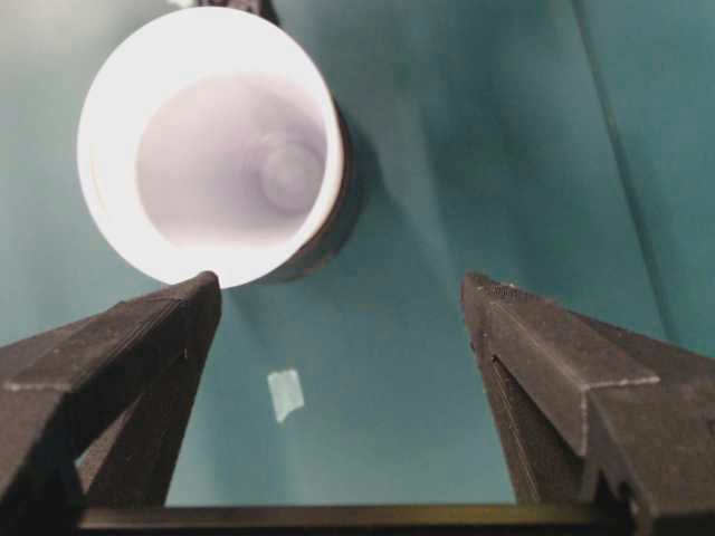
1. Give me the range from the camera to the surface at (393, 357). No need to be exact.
Approx. 283 millimeters.
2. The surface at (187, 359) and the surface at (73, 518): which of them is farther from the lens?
The surface at (187, 359).
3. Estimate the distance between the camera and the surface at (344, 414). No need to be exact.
Approx. 283 millimeters.
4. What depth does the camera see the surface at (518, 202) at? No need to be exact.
Approx. 284 millimeters.
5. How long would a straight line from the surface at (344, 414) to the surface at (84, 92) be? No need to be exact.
Approx. 170 millimeters.
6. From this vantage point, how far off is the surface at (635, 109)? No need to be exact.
Approx. 283 millimeters.
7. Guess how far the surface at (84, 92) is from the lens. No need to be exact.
Approx. 300 millimeters.
